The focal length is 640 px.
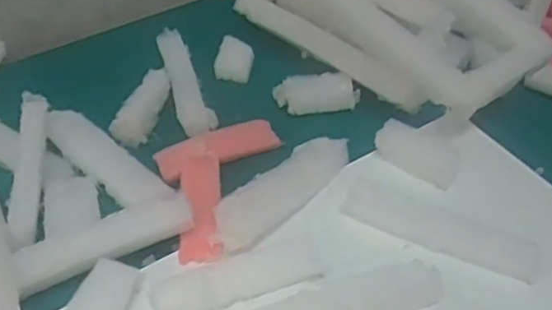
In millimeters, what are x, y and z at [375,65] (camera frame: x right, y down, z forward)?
(79, -72, 511)

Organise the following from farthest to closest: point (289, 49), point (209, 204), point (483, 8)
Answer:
1. point (289, 49)
2. point (483, 8)
3. point (209, 204)

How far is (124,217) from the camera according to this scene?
43.6 centimetres

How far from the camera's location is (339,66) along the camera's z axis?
543 millimetres

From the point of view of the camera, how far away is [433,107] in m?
0.512

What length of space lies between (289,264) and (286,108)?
0.159m

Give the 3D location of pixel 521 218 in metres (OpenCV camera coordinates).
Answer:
(0.167, 0.043, 0.431)

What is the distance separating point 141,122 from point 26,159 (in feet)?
0.294

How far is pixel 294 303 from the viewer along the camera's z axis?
39.3 centimetres

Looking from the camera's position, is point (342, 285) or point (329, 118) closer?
point (342, 285)

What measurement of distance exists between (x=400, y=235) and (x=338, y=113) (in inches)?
5.57

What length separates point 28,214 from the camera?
42.7cm

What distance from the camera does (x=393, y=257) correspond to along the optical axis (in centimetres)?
42.3

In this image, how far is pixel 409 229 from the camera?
436mm

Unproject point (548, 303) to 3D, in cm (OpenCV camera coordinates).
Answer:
(17.2, 9.4, 39.8)

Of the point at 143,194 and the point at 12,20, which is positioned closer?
the point at 143,194

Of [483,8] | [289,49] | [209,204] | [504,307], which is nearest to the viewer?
[504,307]

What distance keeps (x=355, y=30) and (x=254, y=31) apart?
12.0cm

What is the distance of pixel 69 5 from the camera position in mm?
632

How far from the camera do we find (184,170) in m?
0.467

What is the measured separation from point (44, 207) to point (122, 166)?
6.5cm

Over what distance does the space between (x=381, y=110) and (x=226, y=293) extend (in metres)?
0.223

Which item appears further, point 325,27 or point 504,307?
point 325,27
